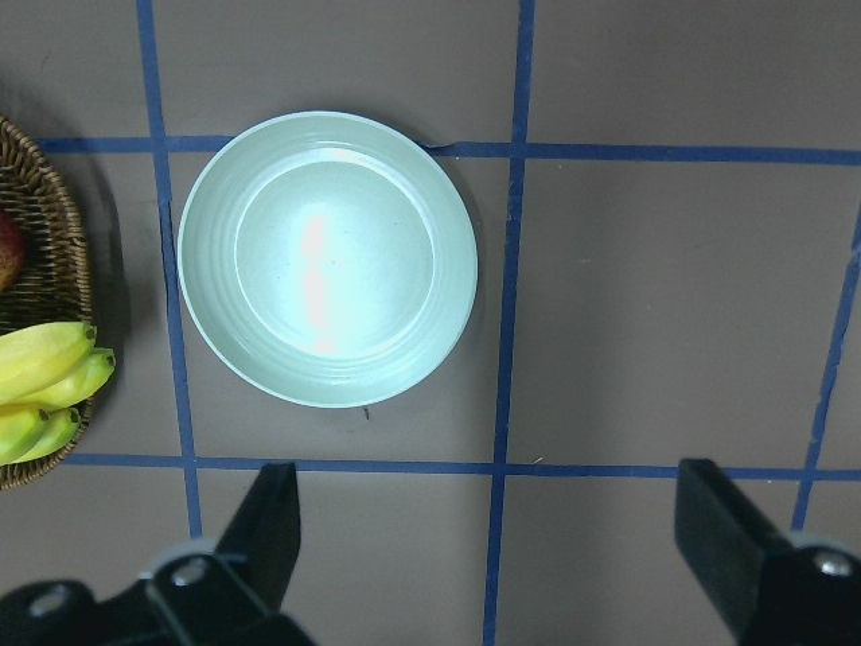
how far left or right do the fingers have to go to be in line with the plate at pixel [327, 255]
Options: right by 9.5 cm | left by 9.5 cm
left by 9.5 cm
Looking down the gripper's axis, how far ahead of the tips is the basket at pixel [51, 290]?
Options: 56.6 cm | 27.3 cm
27.3 cm
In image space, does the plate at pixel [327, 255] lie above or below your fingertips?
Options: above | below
above
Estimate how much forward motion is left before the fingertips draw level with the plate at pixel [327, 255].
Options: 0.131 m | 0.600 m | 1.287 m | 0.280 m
0.280 m
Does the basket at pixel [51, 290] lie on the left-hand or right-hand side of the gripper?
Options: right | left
left
